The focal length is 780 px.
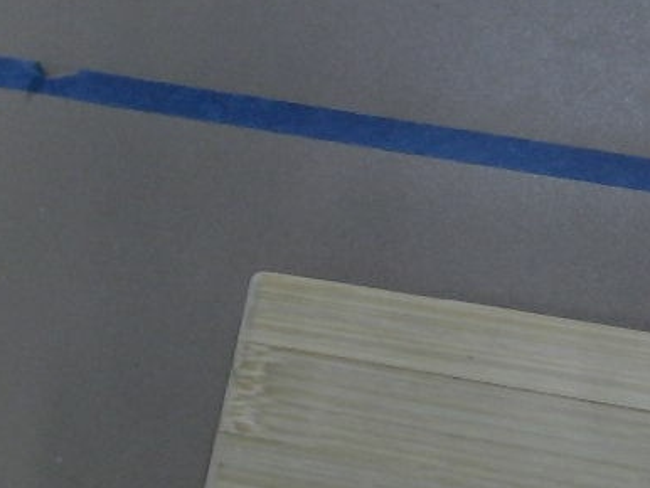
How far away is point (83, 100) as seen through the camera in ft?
0.78

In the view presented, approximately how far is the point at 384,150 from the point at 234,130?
1.72 inches

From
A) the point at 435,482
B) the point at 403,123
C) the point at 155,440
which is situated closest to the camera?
the point at 435,482

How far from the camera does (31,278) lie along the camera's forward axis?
22.3 centimetres

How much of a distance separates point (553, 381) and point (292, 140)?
0.10 metres

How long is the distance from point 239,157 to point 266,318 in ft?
0.17

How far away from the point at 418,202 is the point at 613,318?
0.06 m

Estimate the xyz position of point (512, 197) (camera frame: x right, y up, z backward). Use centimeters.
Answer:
(5.3, 1.3, -21.7)

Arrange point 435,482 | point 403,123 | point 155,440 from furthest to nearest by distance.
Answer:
point 403,123
point 155,440
point 435,482

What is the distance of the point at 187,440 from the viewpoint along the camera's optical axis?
0.673ft

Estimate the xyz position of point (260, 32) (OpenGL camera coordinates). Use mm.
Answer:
(-19, 62, -238)

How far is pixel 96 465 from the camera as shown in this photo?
206 millimetres

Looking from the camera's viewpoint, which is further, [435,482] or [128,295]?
[128,295]

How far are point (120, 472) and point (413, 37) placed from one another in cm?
14.7

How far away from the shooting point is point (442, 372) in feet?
0.62

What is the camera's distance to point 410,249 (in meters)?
0.21

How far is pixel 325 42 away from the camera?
23.6 centimetres

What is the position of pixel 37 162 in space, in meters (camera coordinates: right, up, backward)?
(-0.082, 0.023, -0.233)

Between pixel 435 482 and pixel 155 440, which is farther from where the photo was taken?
pixel 155 440

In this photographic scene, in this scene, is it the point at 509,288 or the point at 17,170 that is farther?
the point at 17,170

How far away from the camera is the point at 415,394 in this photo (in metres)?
0.19

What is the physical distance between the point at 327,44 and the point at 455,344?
0.10m

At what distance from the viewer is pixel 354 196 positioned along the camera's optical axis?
0.725 ft
